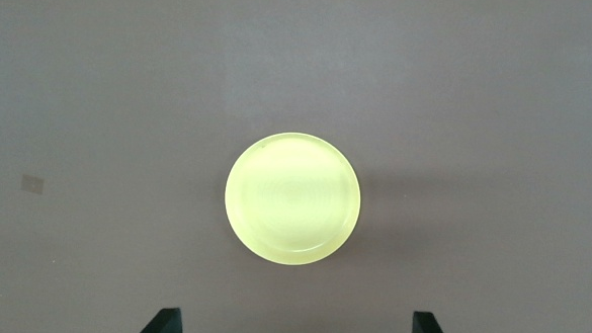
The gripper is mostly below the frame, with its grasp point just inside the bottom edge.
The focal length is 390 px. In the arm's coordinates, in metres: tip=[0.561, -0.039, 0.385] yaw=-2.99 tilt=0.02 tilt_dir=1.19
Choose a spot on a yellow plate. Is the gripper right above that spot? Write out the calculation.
Yellow plate: pixel (293, 187)
Where the gripper would land: (318, 182)
Gap right in the image ≈ -0.034 m
Gap up in the image ≈ -0.006 m
Image right, in the arm's axes = (cos(yaw), sin(yaw)) = (cos(-2.99), sin(-2.99)) = (-0.989, -0.151)
Image up, in the arm's axes = (-sin(yaw), cos(yaw)) = (0.151, -0.989)
Move = gap right · image right + gap up · image up = -0.034 · (-0.989, -0.151) + (-0.006) · (0.151, -0.989) = (0.033, 0.011) m
Target = tip + move = (0.561, -0.039) + (0.033, 0.011) = (0.594, -0.028) m
Length of the move = √(0.033² + 0.011²) = 0.035 m
Lined up (within 0.02 m)? 0.035 ≥ 0.02, so no
